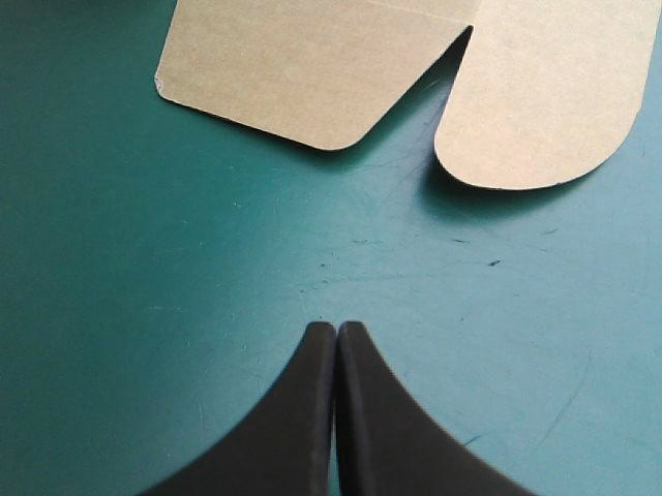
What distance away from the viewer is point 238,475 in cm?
6.2

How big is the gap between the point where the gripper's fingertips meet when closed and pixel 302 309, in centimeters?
10.4

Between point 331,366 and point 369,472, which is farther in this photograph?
point 331,366

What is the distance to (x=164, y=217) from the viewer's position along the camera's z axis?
24.6 cm

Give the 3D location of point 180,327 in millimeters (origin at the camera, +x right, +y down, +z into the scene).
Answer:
(-65, 45, 223)

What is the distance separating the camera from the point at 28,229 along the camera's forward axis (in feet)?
0.798

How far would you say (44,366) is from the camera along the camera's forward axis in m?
0.217

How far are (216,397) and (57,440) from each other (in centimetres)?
6.4

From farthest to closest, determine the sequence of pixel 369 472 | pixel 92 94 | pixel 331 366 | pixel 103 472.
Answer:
1. pixel 92 94
2. pixel 103 472
3. pixel 331 366
4. pixel 369 472

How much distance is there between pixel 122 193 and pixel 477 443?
194 mm

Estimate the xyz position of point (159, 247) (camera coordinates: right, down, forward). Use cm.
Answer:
(-7.9, 1.1, 23.9)

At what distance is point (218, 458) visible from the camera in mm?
67

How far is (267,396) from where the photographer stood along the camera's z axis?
86mm

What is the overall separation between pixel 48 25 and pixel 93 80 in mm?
53

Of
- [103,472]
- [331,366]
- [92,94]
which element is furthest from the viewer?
[92,94]

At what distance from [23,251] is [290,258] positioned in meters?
0.123

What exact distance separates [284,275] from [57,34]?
0.199 m

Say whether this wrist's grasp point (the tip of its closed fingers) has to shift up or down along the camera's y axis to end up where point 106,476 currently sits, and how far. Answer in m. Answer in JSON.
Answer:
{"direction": "down", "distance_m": 0.065}

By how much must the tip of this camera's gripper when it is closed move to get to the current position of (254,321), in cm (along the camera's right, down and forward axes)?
(-3.4, 1.1, 10.2)

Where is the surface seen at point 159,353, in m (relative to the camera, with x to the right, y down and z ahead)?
(-0.072, 0.055, 0.219)

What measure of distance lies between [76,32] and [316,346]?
275 mm

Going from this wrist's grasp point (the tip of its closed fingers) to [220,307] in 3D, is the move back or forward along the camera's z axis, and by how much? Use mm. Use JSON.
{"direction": "forward", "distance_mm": 105}

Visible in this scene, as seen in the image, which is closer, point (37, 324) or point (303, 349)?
point (303, 349)

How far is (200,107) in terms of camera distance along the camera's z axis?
0.889 feet

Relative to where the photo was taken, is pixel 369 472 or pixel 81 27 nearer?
pixel 369 472

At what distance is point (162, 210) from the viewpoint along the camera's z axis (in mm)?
247

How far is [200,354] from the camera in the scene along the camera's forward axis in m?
0.218
